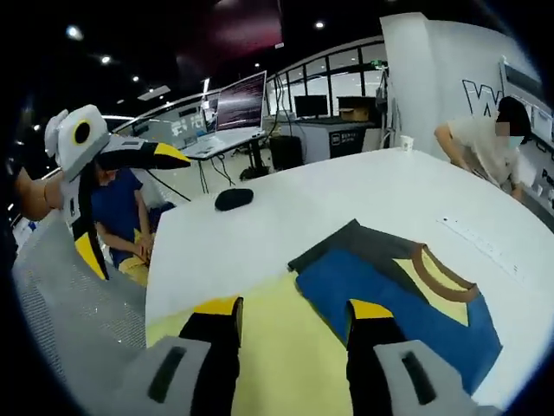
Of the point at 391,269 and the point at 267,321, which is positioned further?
the point at 391,269

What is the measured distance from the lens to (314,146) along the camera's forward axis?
2193 millimetres

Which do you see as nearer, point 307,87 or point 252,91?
point 252,91

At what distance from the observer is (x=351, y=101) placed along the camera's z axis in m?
2.750

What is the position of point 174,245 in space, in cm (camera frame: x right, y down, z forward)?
(-23.8, 6.1, 33.7)

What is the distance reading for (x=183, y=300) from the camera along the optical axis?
0.222 meters

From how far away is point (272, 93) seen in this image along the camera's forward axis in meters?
4.924

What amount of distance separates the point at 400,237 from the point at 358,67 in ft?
12.892

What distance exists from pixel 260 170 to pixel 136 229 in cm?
75.8

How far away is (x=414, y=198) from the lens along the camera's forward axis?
15.03 inches

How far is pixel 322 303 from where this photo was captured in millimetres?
199

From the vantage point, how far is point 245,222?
38.0 centimetres

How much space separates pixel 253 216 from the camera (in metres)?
0.394

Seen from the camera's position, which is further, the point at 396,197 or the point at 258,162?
the point at 258,162

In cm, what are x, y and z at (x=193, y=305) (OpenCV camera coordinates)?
(-13.1, 12.6, 21.5)

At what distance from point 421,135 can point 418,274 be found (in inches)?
93.33

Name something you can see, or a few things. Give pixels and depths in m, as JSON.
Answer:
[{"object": "garment", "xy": [394, 295], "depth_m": 0.188}, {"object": "template", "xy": [277, 364], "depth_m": 0.144}]

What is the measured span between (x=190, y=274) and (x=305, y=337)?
0.685 feet
